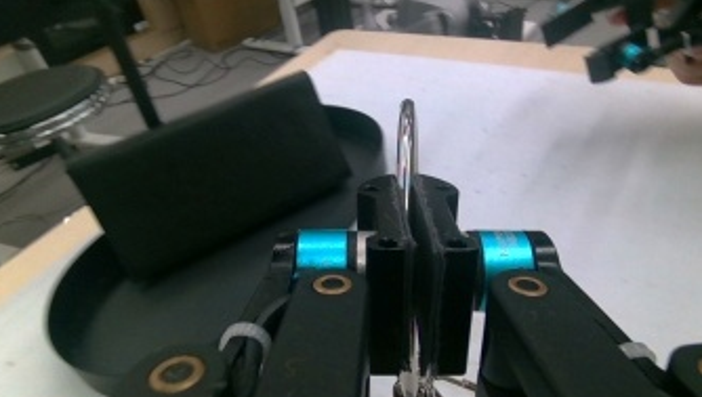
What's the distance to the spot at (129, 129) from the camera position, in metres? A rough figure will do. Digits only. 1.98
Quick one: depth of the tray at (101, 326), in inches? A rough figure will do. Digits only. 12
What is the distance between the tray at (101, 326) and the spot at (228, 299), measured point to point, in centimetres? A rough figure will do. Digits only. 9
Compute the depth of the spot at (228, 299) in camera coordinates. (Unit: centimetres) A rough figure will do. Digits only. 31
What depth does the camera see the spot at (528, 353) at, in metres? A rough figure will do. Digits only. 0.06
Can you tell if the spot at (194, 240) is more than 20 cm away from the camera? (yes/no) yes
